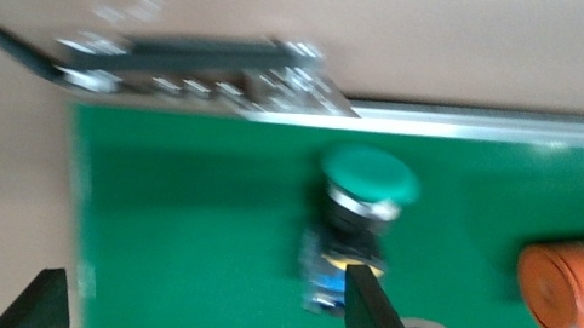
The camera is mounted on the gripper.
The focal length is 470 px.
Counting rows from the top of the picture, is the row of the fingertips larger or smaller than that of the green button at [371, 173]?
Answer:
Larger
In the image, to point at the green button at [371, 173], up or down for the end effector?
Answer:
Up
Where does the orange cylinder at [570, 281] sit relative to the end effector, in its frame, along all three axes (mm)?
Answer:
175 mm right; 34 mm down; 65 mm forward
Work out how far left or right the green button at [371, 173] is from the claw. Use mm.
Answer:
73 mm right
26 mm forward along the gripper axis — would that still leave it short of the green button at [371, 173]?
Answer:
Yep
